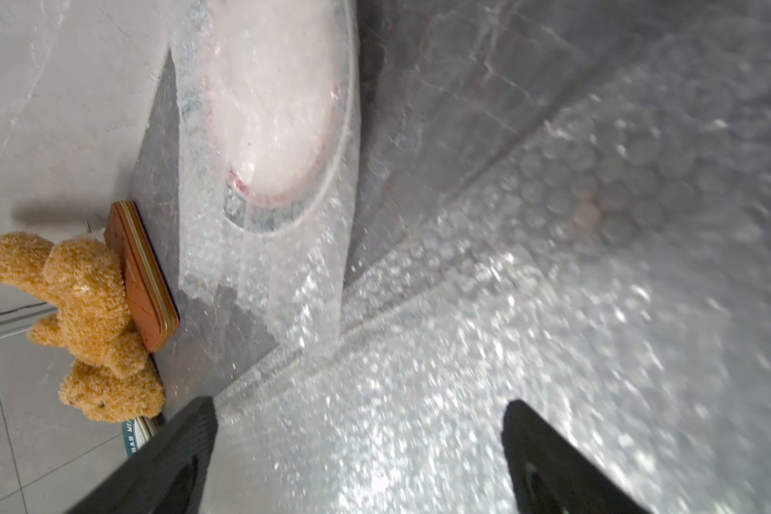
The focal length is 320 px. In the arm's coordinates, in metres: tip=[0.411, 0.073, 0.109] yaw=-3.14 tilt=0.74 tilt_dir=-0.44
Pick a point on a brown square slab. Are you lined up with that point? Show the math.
Brown square slab: pixel (141, 274)
Going straight down, the gripper lands at: (483, 310)
Gap right in the picture ≈ -0.433 m
Gap up in the picture ≈ -0.065 m (measured in the arm's xy plane; from this camera angle, the point appears above the landing spot)
Picture right, in the arm's axes = (cos(yaw), sin(yaw)) = (cos(-3.14), sin(-3.14)) = (-1.000, -0.002)
Picture up, in the arm's axes = (-sin(yaw), cos(yaw)) = (0.002, -1.000)
Move = gap right × picture right + gap up × picture up = -0.433 × (-1.000, -0.002) + (-0.065) × (0.002, -1.000) = (0.433, 0.066) m
New position = tip + move = (0.411, 0.073) + (0.433, 0.066) = (0.844, 0.139) m
Distance to move = √(0.433² + 0.066²) = 0.438 m
Lined up (within 0.02 m)? 0.438 ≥ 0.02, so no
